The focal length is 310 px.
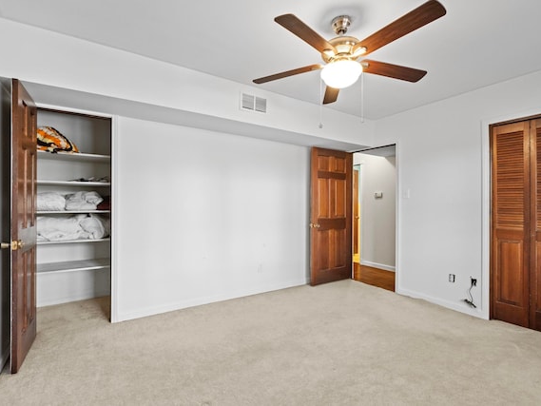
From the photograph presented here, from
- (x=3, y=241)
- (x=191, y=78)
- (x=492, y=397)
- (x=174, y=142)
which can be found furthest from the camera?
(x=174, y=142)

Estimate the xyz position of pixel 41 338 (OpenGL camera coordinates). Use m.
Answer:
(-1.99, -1.17, -2.70)

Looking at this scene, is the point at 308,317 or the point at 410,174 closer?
the point at 308,317

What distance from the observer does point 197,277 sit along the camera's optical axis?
368 cm

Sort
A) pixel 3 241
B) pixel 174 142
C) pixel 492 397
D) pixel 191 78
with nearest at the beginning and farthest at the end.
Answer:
pixel 492 397
pixel 3 241
pixel 191 78
pixel 174 142

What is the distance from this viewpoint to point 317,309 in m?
3.52

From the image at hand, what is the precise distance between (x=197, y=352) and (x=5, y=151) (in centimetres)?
213

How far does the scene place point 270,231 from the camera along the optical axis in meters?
4.30

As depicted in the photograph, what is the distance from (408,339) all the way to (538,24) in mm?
2630

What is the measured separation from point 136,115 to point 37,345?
2218 millimetres

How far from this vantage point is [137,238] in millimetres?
3305

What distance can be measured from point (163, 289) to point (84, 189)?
1550 millimetres

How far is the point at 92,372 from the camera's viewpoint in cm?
219

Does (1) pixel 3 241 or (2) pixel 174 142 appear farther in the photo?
(2) pixel 174 142

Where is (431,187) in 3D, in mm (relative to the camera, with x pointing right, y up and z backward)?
(1996, 190, -3842)

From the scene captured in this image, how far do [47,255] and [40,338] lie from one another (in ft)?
3.84

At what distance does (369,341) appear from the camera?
8.86 ft

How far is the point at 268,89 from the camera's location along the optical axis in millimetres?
3439

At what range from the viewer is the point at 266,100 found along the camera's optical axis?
3471mm

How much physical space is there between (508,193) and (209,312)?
339cm

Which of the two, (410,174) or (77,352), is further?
(410,174)

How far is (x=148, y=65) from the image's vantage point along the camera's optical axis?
2758 millimetres

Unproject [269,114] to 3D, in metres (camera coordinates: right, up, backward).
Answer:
(-0.01, 1.00, -3.50)
